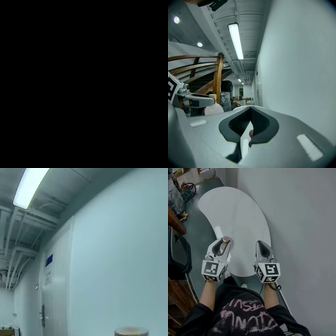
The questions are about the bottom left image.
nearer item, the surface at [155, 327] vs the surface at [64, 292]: the surface at [155, 327]
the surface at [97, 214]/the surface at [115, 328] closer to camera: the surface at [115, 328]
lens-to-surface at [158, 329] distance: 37.9 cm
